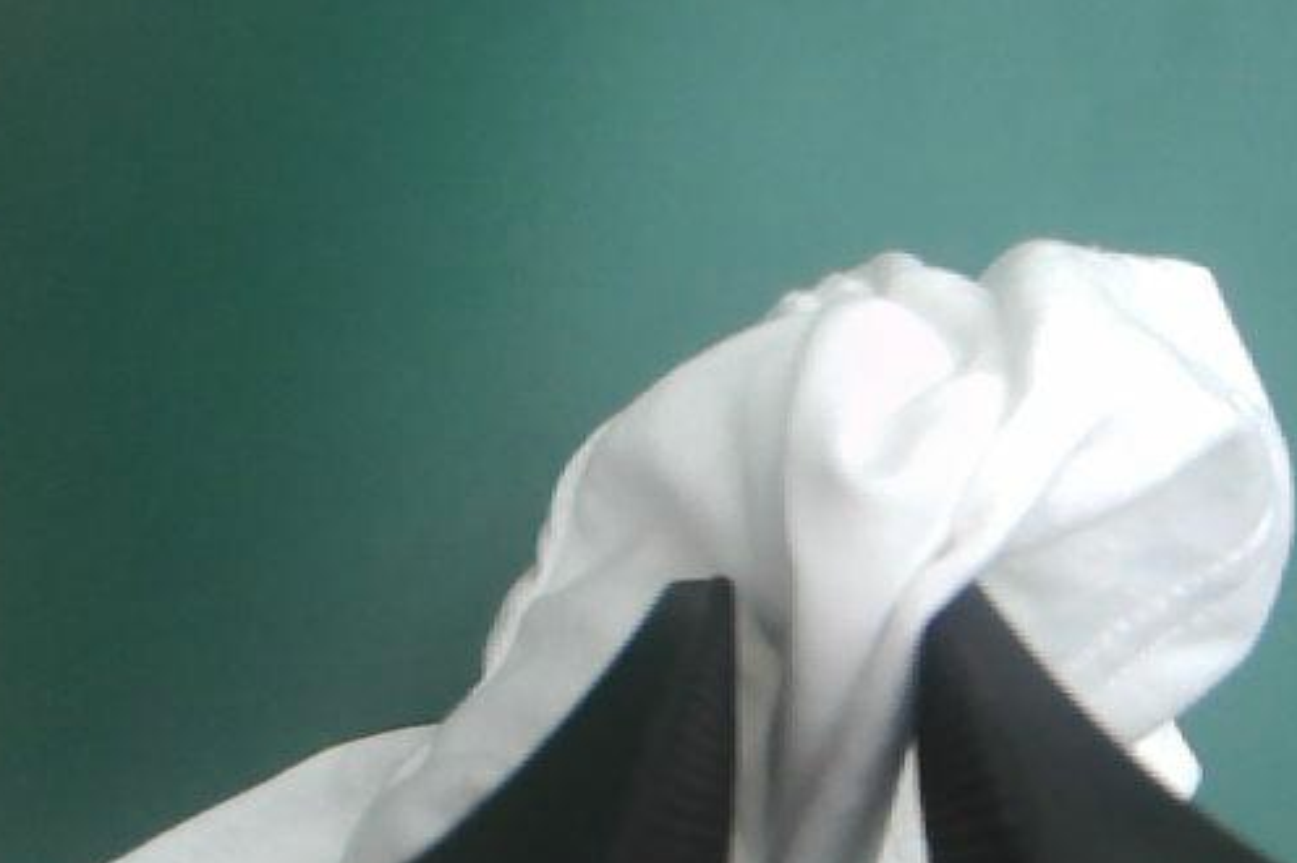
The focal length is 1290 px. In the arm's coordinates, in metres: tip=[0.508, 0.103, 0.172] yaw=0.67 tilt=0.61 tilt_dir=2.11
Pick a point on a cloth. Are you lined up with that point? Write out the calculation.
Cloth: pixel (843, 482)
Going straight down, the gripper lands at: (812, 671)
Gap right in the picture ≈ 0.001 m
Gap up in the picture ≈ 0.016 m
Picture right, in the arm's axes = (cos(yaw), sin(yaw)) = (cos(0.67), sin(0.67)) = (0.784, 0.621)
Picture up, in the arm's axes = (-sin(yaw), cos(yaw)) = (-0.621, 0.784)
Move = gap right × picture right + gap up × picture up = 0.001 × (0.784, 0.621) + 0.016 × (-0.621, 0.784) = (-0.009, 0.013) m
Target = tip + move = (0.508, 0.103) + (-0.009, 0.013) = (0.499, 0.116) m
Length of the move = √((-0.009)² + 0.013²) = 0.016 m
Lined up (within 0.02 m)? 0.016 < 0.02, so yes
